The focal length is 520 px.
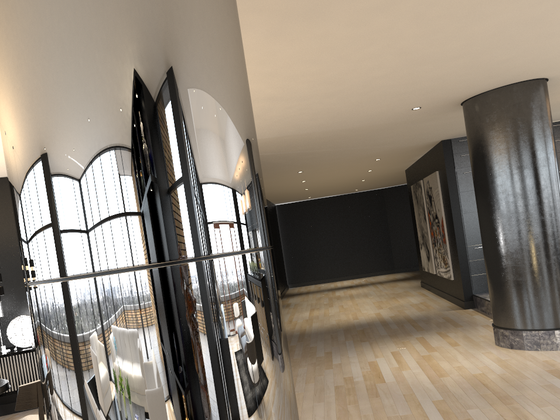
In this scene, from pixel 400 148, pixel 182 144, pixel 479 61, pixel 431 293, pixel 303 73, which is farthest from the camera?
pixel 431 293

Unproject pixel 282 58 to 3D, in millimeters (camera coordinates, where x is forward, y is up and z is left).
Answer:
(3636, 1028, -18)

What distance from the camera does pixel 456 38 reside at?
3.75m

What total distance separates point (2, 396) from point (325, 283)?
12.0 meters

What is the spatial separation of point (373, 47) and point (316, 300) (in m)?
9.19

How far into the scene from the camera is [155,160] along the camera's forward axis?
0.90 meters

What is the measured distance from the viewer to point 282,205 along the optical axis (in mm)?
16780

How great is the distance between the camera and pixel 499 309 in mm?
5546

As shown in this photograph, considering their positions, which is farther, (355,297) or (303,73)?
(355,297)

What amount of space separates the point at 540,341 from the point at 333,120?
10.4 ft

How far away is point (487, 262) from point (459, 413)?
2292 mm

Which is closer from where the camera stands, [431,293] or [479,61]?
[479,61]

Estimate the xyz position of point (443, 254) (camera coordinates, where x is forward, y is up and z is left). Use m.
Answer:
(9.14, -0.79, -2.90)

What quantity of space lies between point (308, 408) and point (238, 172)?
154 inches

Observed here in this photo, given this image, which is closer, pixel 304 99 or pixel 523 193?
pixel 304 99

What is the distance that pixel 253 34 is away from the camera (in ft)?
10.4

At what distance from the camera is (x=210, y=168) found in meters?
0.97

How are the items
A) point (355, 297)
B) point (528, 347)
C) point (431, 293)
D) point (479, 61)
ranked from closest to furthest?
point (479, 61) → point (528, 347) → point (431, 293) → point (355, 297)

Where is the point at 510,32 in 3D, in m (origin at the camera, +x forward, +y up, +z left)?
(3.81, 1.26, -1.65)

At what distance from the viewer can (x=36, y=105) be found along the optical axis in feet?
3.04

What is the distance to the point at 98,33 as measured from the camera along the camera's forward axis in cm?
90

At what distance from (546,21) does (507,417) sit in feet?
9.20

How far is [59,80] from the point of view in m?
0.90
